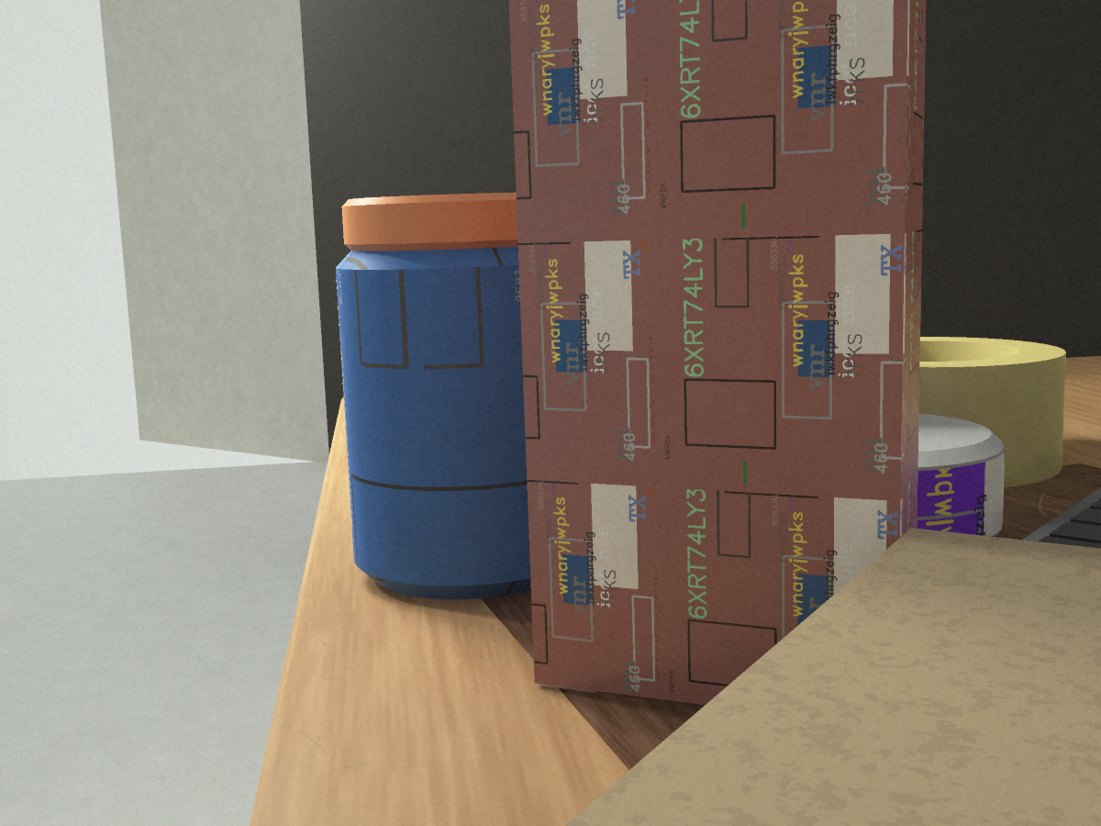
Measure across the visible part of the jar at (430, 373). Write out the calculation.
Real span ~ 11.5 cm
Opposite edges: (424, 196), (439, 598)
Apparent span = sqrt((439 - 424)**2 + (598 - 196)**2) = 402 px
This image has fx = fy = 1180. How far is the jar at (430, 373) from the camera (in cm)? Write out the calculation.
Distance from the camera = focal length * real span / apparent span = 1180 * 11.5 / 402 = 33.8 cm
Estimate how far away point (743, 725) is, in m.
0.147
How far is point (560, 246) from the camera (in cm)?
25.9
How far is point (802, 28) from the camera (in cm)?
23.2
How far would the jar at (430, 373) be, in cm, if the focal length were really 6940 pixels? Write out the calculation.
Distance from the camera = focal length * real span / apparent span = 6940 * 11.5 / 402 = 198.5 cm
